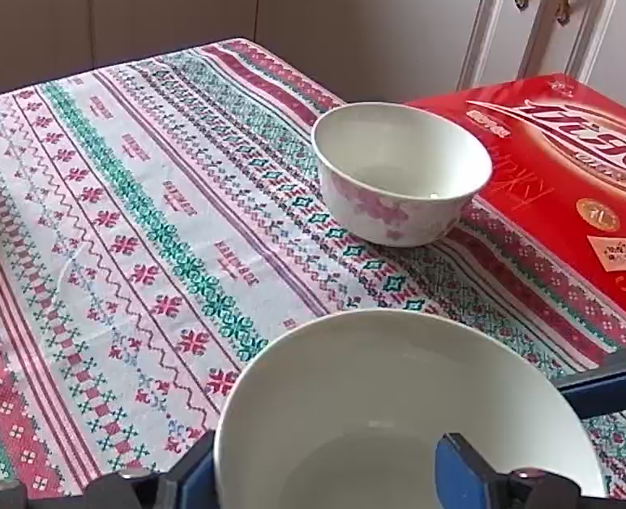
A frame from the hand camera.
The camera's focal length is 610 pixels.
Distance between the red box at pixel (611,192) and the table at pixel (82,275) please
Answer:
42.6 centimeters
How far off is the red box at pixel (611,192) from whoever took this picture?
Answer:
48.1 centimeters
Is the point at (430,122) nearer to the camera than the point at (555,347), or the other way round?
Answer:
The point at (555,347)
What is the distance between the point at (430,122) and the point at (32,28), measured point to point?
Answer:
84.0 centimeters
